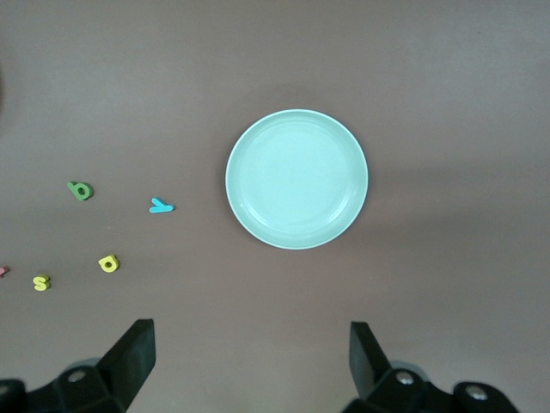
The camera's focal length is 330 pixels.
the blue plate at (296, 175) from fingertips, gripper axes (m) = right by 0.043, up by 0.068, forward by 0.329
